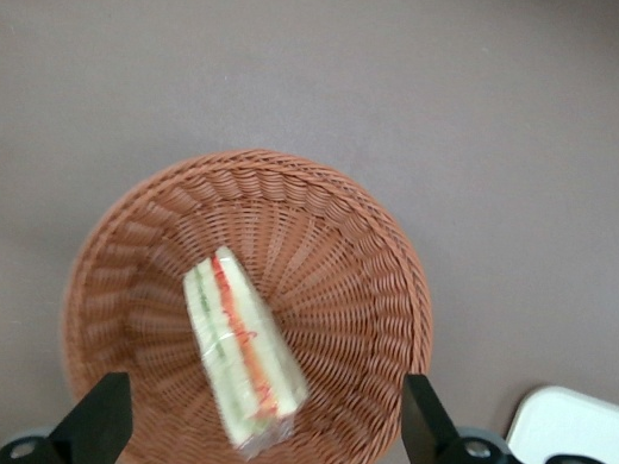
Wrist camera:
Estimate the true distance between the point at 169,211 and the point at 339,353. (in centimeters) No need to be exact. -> approximately 19 centimeters
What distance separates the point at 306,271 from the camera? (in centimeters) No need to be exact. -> approximately 41 centimeters
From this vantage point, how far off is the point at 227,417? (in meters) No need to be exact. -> approximately 0.30 meters
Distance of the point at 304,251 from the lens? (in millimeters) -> approximately 404 millimeters
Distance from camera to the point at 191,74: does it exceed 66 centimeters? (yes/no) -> no
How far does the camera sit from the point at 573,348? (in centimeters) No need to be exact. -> approximately 44 centimeters
